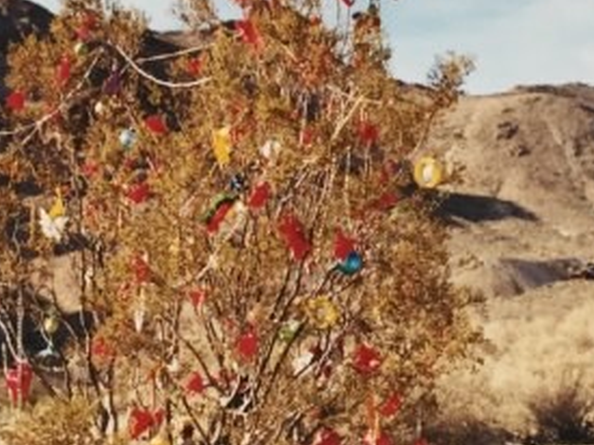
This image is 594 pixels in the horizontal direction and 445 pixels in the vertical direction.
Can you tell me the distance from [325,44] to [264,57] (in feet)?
1.11

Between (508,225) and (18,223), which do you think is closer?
(18,223)

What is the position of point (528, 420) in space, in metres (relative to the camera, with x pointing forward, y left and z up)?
(17.54, -3.10, -2.66)

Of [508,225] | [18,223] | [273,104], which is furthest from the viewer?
[508,225]

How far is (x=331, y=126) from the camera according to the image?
22.7 feet

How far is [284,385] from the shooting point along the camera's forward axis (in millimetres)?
7198

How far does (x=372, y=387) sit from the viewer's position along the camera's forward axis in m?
7.28

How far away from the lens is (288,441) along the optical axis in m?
7.31

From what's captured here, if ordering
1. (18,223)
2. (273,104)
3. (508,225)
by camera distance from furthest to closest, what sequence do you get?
(508,225), (18,223), (273,104)

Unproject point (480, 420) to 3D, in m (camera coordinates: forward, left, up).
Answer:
(15.25, -2.13, -2.30)

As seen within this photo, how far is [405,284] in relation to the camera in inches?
285

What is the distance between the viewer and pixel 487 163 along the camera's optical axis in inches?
3064

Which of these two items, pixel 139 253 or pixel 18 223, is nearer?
pixel 139 253

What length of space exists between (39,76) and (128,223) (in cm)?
120

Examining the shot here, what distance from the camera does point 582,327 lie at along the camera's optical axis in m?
28.1

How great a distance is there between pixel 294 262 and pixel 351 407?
3.22 ft

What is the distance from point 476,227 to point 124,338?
58348 mm

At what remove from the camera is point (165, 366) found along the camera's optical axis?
703cm

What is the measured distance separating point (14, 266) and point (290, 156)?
2092 millimetres

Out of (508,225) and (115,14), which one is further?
(508,225)

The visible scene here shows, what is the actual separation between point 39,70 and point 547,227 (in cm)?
6106

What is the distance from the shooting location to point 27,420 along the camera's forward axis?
23.8ft

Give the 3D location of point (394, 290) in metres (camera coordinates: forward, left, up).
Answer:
(7.20, -0.53, -0.37)
